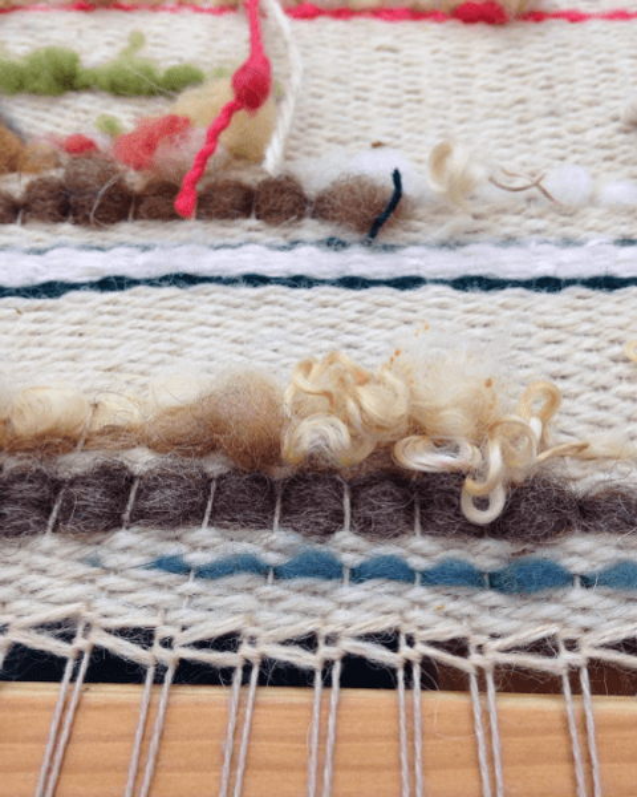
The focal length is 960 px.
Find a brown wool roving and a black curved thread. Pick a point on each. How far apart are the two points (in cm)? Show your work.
Brown wool roving: at (224, 424), depth ~ 19.8 cm
Black curved thread: at (388, 209), depth ~ 22.8 cm
Difference across the image ~ 6.2 cm
Depth difference = 22.8 - 19.8 = 3.0 cm
Total distance = sqrt(difference across the image**2 + depth difference**2) = sqrt(6.2**2 + 3.0**2) = 6.9 cm
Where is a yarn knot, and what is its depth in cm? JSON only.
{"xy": [252, 83], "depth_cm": 22.7}
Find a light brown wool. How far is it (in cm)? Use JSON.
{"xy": [354, 203], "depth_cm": 22.9}
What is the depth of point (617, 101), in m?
0.25
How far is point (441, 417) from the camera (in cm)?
19.3
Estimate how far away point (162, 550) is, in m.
0.19
